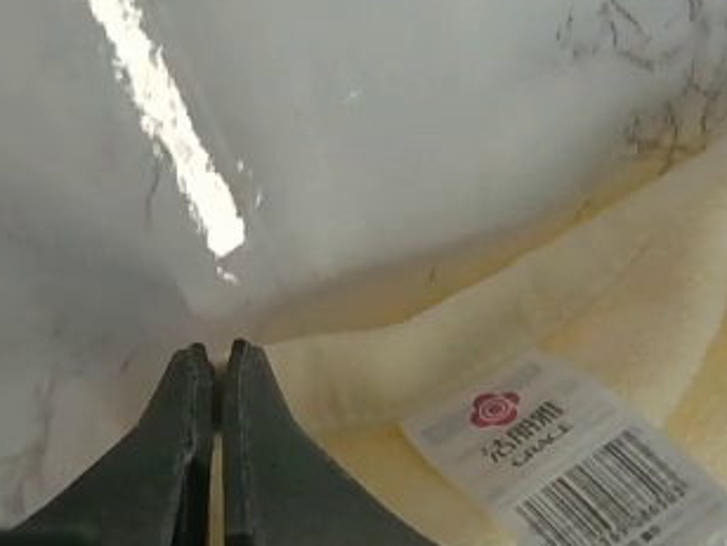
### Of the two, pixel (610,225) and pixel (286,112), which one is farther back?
Pixel (610,225) is deeper.

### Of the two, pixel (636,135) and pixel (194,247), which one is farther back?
Pixel (636,135) is deeper.

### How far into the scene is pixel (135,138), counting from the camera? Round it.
The camera is 5 in from pixel (135,138).

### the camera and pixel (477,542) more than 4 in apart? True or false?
true

